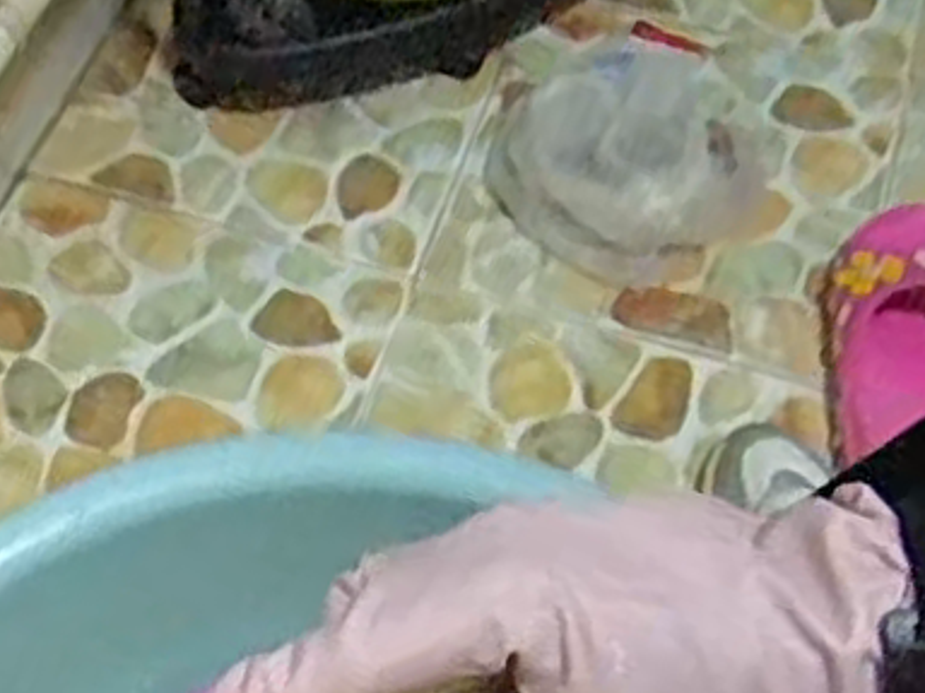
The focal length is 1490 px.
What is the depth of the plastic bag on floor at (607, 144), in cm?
104.7
